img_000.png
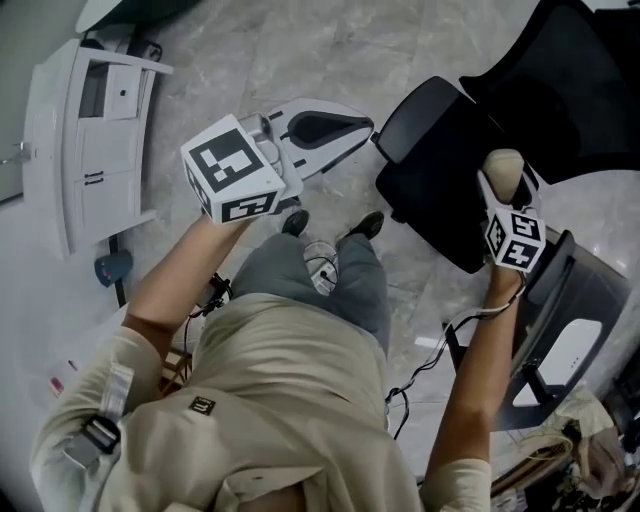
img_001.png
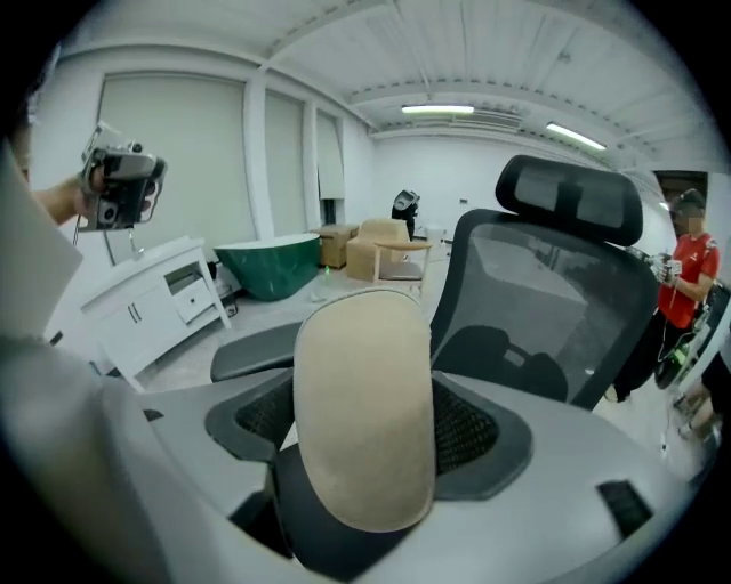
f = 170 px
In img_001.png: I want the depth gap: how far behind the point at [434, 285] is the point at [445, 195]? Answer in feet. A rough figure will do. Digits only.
4
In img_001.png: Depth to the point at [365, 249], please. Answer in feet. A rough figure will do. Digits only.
6
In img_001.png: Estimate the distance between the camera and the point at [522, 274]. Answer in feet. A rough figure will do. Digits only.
1
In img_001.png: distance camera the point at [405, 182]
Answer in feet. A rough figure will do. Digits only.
12
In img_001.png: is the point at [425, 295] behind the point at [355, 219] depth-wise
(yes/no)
no
